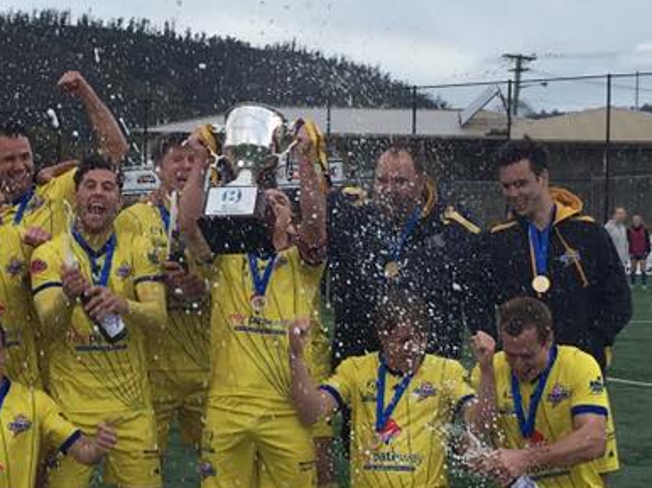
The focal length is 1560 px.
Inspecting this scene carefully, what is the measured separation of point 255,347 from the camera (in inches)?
238

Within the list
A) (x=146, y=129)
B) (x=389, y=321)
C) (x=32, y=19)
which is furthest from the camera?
(x=32, y=19)

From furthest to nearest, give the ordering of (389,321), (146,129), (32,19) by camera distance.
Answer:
(32,19) → (146,129) → (389,321)

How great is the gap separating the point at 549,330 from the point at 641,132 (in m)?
60.1

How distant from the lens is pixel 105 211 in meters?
6.09

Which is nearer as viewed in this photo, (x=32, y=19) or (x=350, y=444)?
(x=350, y=444)

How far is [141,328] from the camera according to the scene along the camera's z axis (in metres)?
6.09

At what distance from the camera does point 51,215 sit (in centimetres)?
655

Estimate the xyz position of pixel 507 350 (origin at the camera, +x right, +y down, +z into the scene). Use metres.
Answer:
(0.63, 0.37, 5.55)

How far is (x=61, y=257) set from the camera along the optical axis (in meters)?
5.87

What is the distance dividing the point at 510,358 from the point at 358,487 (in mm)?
735

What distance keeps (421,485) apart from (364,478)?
0.21 meters

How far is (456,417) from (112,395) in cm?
133

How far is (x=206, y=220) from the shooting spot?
20.3ft

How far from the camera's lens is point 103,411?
600 cm

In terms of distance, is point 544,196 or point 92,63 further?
point 92,63

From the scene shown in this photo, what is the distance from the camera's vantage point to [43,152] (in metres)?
33.0

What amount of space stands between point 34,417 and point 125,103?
27885 millimetres

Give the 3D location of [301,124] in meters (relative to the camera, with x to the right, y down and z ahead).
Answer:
(-0.09, -0.46, 6.00)

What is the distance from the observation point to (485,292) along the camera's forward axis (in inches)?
256

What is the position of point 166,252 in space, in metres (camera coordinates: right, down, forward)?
(-0.65, 0.03, 6.30)

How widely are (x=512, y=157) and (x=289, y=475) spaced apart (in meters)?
1.57

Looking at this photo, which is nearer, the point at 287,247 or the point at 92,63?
the point at 287,247
